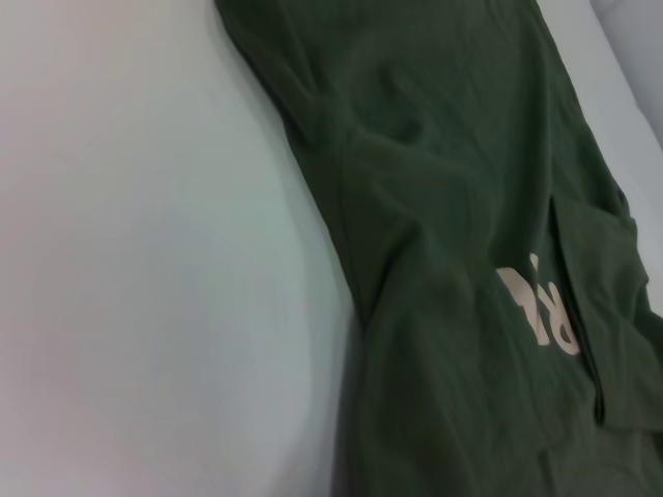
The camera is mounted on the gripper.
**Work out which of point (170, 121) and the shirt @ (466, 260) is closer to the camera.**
point (170, 121)

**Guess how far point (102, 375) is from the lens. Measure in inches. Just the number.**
7.1

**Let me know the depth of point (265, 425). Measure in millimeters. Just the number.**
214

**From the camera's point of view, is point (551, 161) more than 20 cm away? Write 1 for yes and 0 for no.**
1

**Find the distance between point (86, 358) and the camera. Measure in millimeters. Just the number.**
180

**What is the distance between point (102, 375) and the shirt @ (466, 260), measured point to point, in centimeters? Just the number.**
22.0

